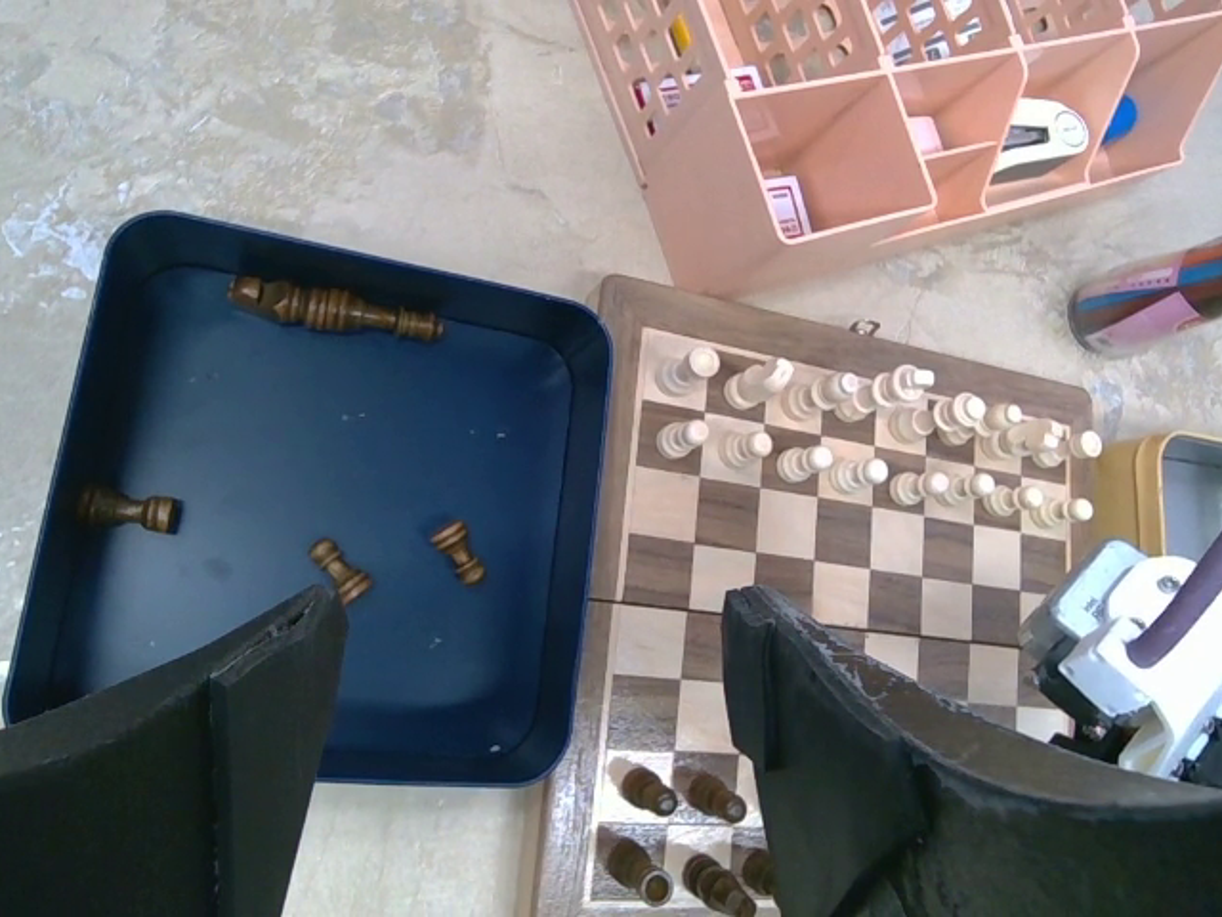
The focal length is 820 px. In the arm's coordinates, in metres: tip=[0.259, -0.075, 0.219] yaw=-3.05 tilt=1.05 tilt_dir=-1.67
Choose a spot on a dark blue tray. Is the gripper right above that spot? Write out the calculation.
Dark blue tray: pixel (346, 438)
Spot straight below the gripper: (411, 616)
Offset right in the picture ≈ -0.031 m
Offset up in the picture ≈ 0.072 m
Picture right, in the arm's axes = (cos(yaw), sin(yaw)) = (cos(-3.05), sin(-3.05)) = (-0.996, -0.091)
Picture up, in the arm's axes = (-sin(yaw), cos(yaw)) = (0.091, -0.996)
Move = offset right × picture right + offset up × picture up = -0.031 × (-0.996, -0.091) + 0.072 × (0.091, -0.996) = (0.037, -0.069) m
Target = tip + move = (0.259, -0.075) + (0.037, -0.069) = (0.296, -0.144) m
Distance to move = √(0.037² + (-0.069)²) = 0.078 m
Lined up (within 0.02 m)? 0.078 ≥ 0.02, so no
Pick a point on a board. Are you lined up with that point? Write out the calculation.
Board: pixel (921, 577)
Spot straight below the gripper: (411, 616)
Offset right in the picture ≈ 0.239 m
Offset up in the picture ≈ 0.020 m
Picture right, in the arm's axes = (cos(yaw), sin(yaw)) = (cos(-3.05), sin(-3.05)) = (-0.996, -0.091)
Picture up, in the arm's axes = (-sin(yaw), cos(yaw)) = (0.091, -0.996)
Move = offset right × picture right + offset up × picture up = 0.239 × (-0.996, -0.091) + 0.020 × (0.091, -0.996) = (-0.236, -0.042) m
Target = tip + move = (0.259, -0.075) + (-0.236, -0.042) = (0.023, -0.117) m
Distance to move = √((-0.236)² + (-0.042)²) = 0.240 m
Lined up (within 0.02 m)? 0.240 ≥ 0.02, so no
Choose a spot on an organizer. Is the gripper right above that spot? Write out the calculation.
Organizer: pixel (869, 65)
Spot straight below the gripper: (411, 616)
Offset right in the picture ≈ 0.174 m
Offset up in the picture ≈ 0.234 m
Picture right, in the arm's axes = (cos(yaw), sin(yaw)) = (cos(-3.05), sin(-3.05)) = (-0.996, -0.091)
Picture up, in the arm's axes = (-sin(yaw), cos(yaw)) = (0.091, -0.996)
Move = offset right × picture right + offset up × picture up = 0.174 × (-0.996, -0.091) + 0.234 × (0.091, -0.996) = (-0.152, -0.249) m
Target = tip + move = (0.259, -0.075) + (-0.152, -0.249) = (0.107, -0.324) m
Distance to move = √((-0.152)² + (-0.249)²) = 0.292 m
Lined up (within 0.02 m)? 0.292 ≥ 0.02, so no
